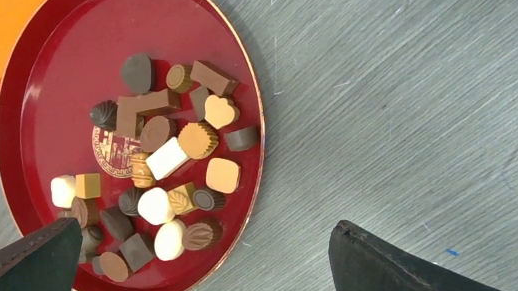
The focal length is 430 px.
Which way should the gripper move sideways to back away from the gold emblem, left or right, from the camera's view?
right

Suppose a robot must pull the plate near <128, 11>, not push it, so it lines up with the image centre. Which side of the plate near <128, 11> should the gripper hold, left or right?
right

Which way must the camera pan, right or left, for the gold emblem to arrive at the middle of the frame?
left

Would tapping the plate near <128, 11> from the left move it closer to the middle of the image?
yes

